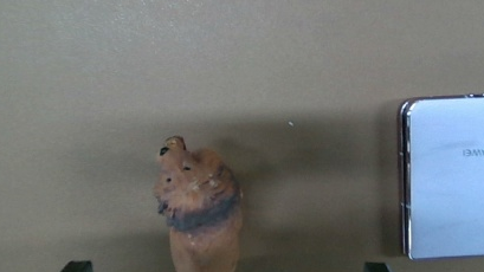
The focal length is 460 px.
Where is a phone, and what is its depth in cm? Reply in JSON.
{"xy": [477, 175], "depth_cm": 23.8}
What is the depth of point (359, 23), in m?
0.241
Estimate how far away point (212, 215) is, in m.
0.182
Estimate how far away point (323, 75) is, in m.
0.243
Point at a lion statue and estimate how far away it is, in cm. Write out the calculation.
Position in the image: (199, 251)
Endpoints: (171, 251), (239, 235)
Span in pixels = √((239 - 171)² + (251 - 235)²) = 70 px
Actual span ≈ 3.0 cm
Distance from the camera = focal length × actual span / span in pixels = 460 × 3.0 / 70 = 19.7 cm
